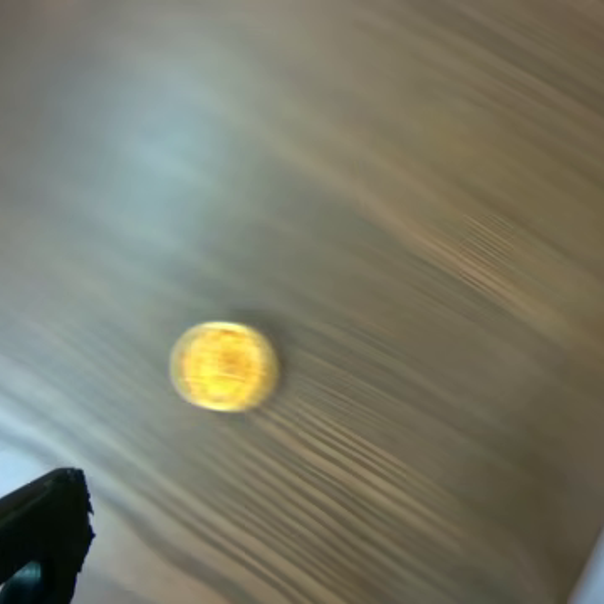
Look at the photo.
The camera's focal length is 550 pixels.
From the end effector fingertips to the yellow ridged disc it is 9.0 inches.
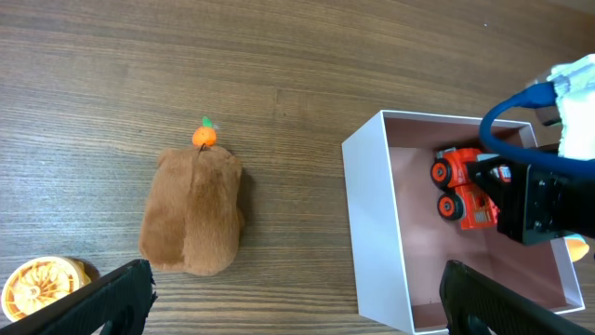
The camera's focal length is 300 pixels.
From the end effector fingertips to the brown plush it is 5.5 inches.
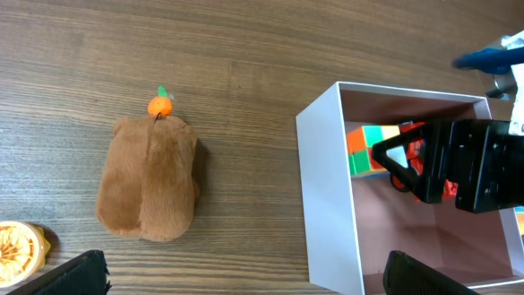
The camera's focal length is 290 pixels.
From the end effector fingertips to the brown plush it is 5.2 inches.
